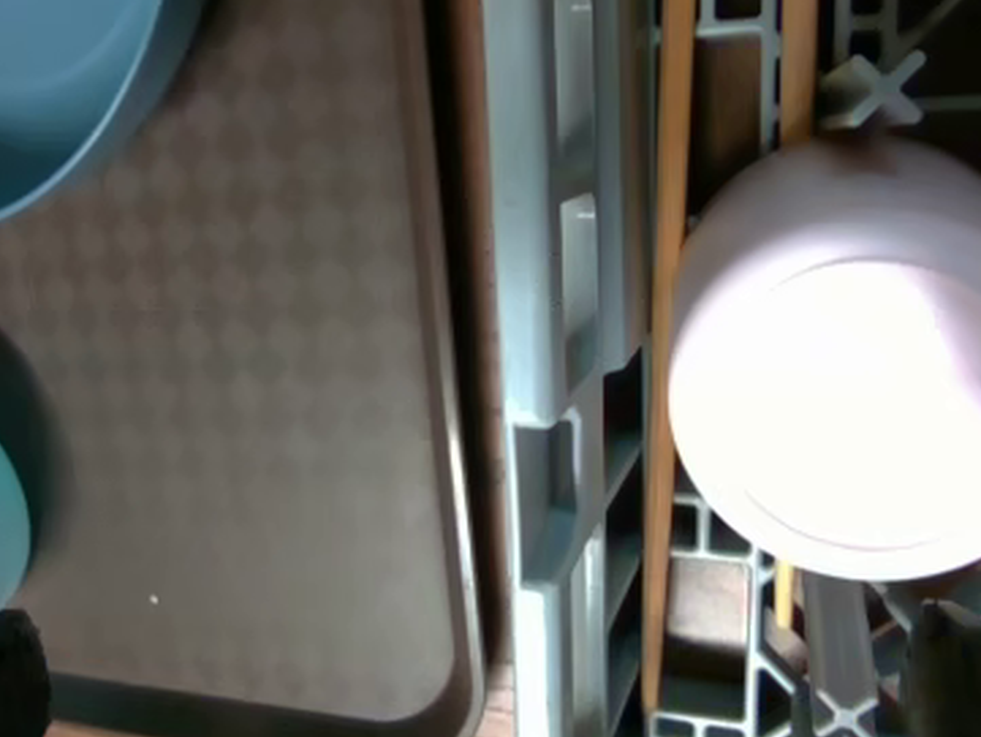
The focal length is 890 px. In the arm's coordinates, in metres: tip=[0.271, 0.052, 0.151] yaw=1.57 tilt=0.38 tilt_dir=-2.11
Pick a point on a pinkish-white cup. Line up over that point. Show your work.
Pinkish-white cup: at (873, 392)
Spot straight below the gripper: (595, 441)
Offset right in the picture ≈ 0.044 m
Offset up in the picture ≈ 0.023 m
Picture right, in the arm's axes = (cos(yaw), sin(yaw)) = (cos(1.57), sin(1.57)) = (0.001, 1.000)
Picture up, in the arm's axes = (-sin(yaw), cos(yaw)) = (-1.000, 0.001)
Move = offset right × picture right + offset up × picture up = 0.044 × (0.001, 1.000) + 0.023 × (-1.000, 0.001) = (-0.023, 0.044) m
New position = tip + move = (0.271, 0.052) + (-0.023, 0.044) = (0.248, 0.096) m
Distance to move = √((-0.023)² + 0.044²) = 0.050 m
Lined up already (within 0.02 m)? 0.050 ≥ 0.02, so no
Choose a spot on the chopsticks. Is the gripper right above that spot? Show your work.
Chopsticks: at (672, 199)
Spot straight below the gripper: (595, 441)
Offset right in the picture ≈ 0.007 m
Offset up in the picture ≈ 0.045 m
Picture right, in the arm's axes = (cos(yaw), sin(yaw)) = (cos(1.57), sin(1.57)) = (0.001, 1.000)
Picture up, in the arm's axes = (-sin(yaw), cos(yaw)) = (-1.000, 0.001)
Move = offset right × picture right + offset up × picture up = 0.007 × (0.001, 1.000) + 0.045 × (-1.000, 0.001) = (-0.045, 0.007) m
New position = tip + move = (0.271, 0.052) + (-0.045, 0.007) = (0.226, 0.059) m
Distance to move = √((-0.045)² + 0.007²) = 0.046 m
Lined up (within 0.02 m)? 0.046 ≥ 0.02, so no
